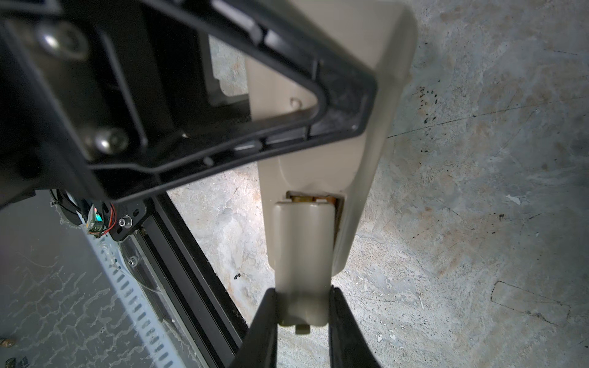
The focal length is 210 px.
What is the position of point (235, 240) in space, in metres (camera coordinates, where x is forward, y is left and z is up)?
(0.238, 0.077, -0.064)

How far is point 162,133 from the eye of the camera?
0.206 feet

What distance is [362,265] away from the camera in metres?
0.205

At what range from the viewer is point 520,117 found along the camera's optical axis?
174 millimetres

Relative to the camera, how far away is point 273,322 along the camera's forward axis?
0.240 ft

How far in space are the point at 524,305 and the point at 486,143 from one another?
0.438 ft

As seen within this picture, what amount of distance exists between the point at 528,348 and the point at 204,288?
0.318 m

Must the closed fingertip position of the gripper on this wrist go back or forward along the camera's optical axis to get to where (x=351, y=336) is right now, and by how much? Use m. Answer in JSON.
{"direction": "back", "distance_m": 0.033}

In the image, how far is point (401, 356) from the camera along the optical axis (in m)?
0.199

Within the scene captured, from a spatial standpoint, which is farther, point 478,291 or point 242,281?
point 242,281

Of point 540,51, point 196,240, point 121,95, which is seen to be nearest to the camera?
point 121,95

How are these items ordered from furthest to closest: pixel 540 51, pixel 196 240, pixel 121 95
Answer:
pixel 196 240, pixel 540 51, pixel 121 95

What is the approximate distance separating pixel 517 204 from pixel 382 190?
0.356 ft

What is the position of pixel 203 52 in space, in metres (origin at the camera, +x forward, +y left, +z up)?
(0.077, 0.037, 0.045)

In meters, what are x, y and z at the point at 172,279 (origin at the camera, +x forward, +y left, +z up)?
(0.258, 0.162, -0.115)

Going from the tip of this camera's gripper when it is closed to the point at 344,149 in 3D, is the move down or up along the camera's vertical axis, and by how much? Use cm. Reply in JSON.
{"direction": "up", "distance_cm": 6.0}

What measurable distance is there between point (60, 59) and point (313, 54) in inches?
2.05

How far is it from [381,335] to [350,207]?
0.602 feet

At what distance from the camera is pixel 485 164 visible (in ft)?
0.591

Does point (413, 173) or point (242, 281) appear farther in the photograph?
point (242, 281)

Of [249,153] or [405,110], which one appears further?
[405,110]

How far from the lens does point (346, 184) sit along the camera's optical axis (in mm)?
79

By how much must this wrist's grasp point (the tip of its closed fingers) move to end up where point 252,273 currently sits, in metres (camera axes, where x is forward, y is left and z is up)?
(0.139, 0.056, -0.047)

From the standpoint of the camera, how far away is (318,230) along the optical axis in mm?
81

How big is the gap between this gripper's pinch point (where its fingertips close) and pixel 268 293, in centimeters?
1.7

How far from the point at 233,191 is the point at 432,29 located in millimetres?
246

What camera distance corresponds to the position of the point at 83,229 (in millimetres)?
290
